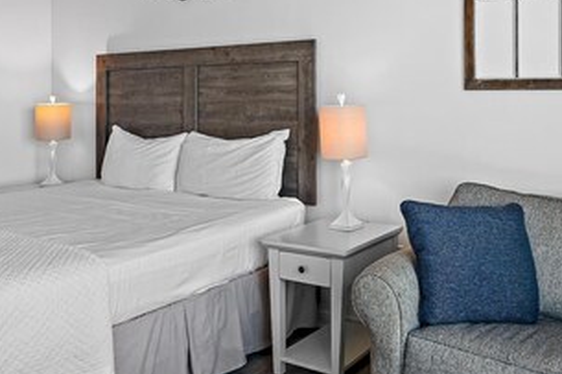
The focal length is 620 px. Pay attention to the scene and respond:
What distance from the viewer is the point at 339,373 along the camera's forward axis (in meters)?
2.68

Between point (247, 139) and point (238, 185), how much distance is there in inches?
11.7

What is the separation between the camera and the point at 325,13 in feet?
10.7

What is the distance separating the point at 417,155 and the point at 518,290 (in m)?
1.02

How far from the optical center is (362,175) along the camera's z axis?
321cm

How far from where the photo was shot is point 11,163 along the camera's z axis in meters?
4.65

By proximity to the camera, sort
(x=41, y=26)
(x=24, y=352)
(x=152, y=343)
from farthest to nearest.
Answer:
(x=41, y=26), (x=152, y=343), (x=24, y=352)

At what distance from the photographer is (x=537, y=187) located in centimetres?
264

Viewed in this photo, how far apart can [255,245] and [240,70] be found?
115 cm

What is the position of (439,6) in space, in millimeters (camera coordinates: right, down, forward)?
(755, -858, 2829)

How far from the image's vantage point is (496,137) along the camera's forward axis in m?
2.73

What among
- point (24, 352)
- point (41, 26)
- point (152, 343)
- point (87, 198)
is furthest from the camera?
point (41, 26)

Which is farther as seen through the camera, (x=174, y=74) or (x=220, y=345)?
(x=174, y=74)

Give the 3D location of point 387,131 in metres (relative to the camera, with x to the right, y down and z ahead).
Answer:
(0.54, -0.28, 3.08)

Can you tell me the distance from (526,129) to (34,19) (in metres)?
3.64

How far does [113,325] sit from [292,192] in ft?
4.37

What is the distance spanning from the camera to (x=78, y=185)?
4101 millimetres

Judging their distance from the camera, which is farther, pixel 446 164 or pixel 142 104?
pixel 142 104

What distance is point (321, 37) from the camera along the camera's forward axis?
3.28 meters

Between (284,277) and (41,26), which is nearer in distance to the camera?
(284,277)

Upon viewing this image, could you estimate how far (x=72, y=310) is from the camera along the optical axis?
218 cm

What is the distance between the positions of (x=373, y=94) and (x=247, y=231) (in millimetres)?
926

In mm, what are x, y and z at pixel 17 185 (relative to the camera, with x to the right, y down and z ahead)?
(-1855, -34, 4660)
